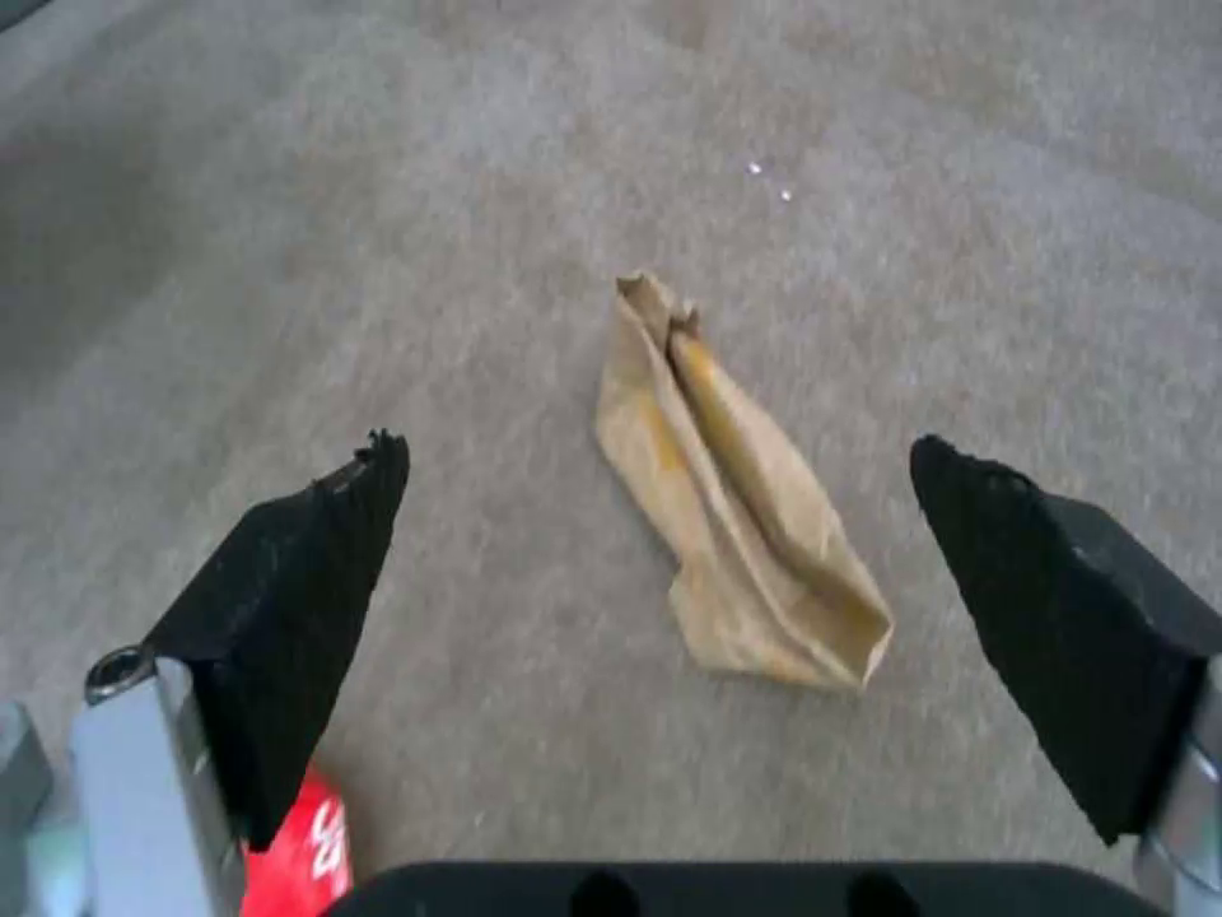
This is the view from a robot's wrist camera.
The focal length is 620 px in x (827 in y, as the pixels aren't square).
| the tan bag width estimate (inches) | 3.1 |
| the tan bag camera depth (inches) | 11.7 |
